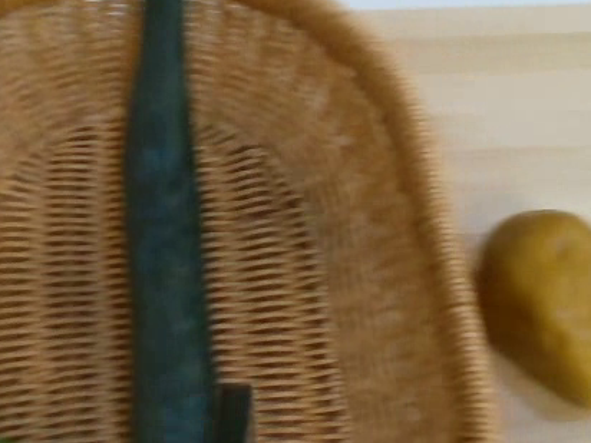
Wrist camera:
What's the range from the camera to the potato at 568,307?
Answer:
roughly 355 millimetres
how far is it the spot at 83,261 to the potato at 568,307
Answer:
roughly 219 millimetres
the camera and the cucumber at 168,224 less than 260 millimetres apart? Write 1 for yes and 0 for no.
Answer:
0
What's the distance to the spot at 45,135 from the camera position?
Answer:
roughly 433 millimetres
